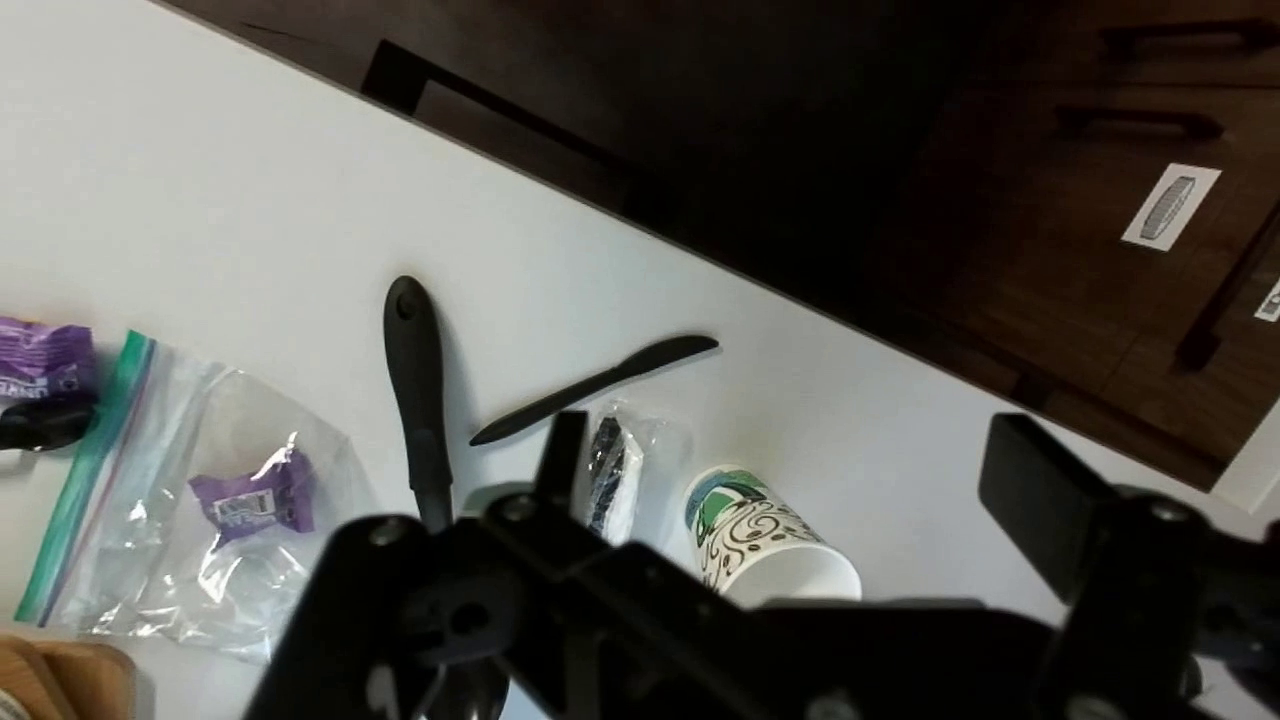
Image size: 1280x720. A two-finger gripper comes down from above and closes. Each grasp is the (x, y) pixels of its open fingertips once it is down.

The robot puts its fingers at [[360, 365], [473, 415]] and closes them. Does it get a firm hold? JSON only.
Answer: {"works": true}

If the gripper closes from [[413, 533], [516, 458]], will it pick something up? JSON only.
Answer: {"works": false, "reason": "slips"}

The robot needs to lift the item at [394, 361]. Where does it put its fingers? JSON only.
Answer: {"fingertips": [[378, 392], [463, 383]]}

